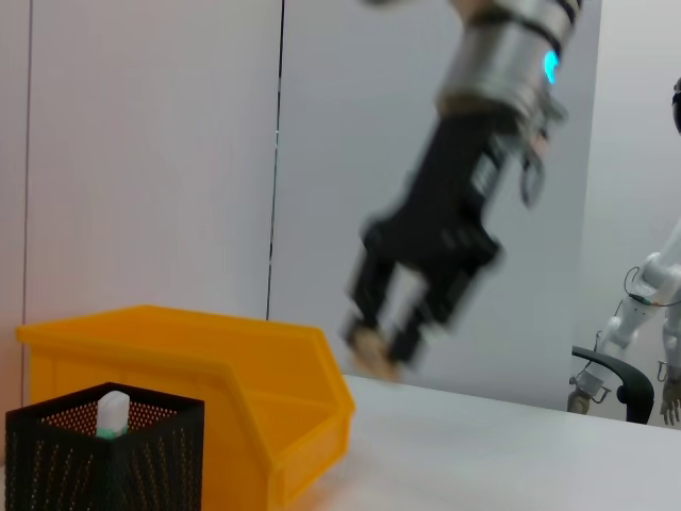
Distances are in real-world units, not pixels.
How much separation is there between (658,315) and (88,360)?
88.30 inches

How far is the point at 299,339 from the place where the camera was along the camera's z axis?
52.3 cm

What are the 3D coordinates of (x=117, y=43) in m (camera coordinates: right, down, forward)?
(-0.200, -0.199, 0.606)

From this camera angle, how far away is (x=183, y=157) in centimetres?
70.6

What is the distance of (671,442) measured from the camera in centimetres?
65.3

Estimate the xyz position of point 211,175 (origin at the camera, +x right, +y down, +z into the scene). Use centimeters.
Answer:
(-14.2, -9.7, 75.5)

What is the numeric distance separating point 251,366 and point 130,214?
0.21 meters

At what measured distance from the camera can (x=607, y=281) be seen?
223.5 centimetres

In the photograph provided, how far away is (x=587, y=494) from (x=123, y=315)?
411mm

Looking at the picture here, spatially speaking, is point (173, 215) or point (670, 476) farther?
point (173, 215)

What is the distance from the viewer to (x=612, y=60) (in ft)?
7.24

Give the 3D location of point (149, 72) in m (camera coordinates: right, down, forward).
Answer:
(-0.182, -0.184, 0.648)

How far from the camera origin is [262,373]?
536 mm

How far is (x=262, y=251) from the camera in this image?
0.88 metres

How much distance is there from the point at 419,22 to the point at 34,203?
20.05 inches

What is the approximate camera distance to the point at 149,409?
0.37 metres

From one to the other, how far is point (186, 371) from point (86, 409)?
0.07 m

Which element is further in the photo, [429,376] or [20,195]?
[429,376]

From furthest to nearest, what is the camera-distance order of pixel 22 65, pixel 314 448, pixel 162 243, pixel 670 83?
pixel 670 83 > pixel 162 243 > pixel 22 65 > pixel 314 448

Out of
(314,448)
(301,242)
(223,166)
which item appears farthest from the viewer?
(301,242)

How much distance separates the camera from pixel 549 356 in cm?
77.6

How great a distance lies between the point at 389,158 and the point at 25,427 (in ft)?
1.96

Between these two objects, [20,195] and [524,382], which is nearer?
[20,195]
